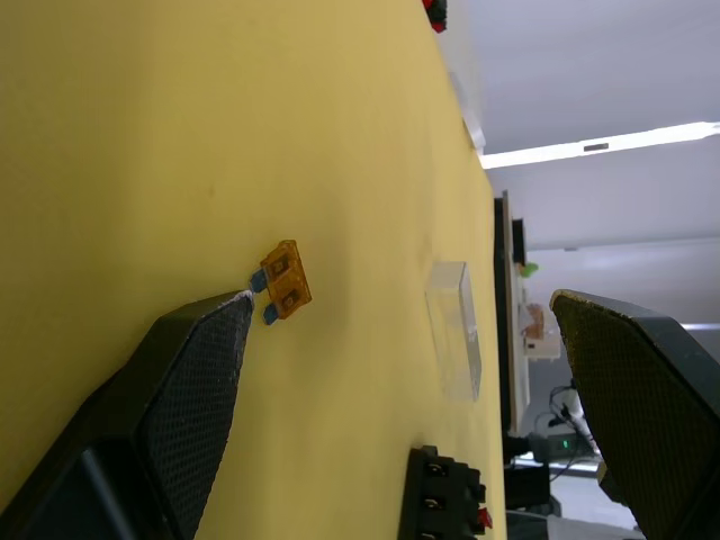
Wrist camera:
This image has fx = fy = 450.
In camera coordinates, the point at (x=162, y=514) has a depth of 0.060 meters.
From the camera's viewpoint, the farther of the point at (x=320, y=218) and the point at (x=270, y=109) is the point at (x=320, y=218).
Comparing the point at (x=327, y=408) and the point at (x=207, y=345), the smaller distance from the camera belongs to the point at (x=207, y=345).
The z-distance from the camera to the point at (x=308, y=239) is 0.142 meters.
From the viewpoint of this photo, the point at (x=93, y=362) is 0.073 meters away.
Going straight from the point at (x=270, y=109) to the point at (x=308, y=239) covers 0.040 meters.
